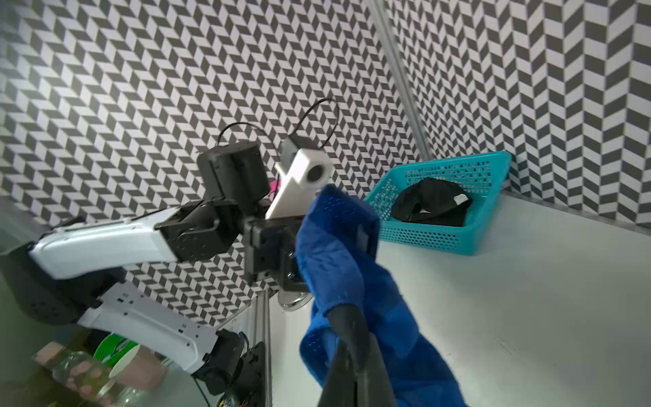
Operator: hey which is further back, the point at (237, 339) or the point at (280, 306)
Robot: The point at (280, 306).
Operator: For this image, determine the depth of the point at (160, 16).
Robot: 495 millimetres.
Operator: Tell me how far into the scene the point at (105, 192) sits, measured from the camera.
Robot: 569 millimetres.
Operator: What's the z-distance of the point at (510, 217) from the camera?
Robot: 503 millimetres.
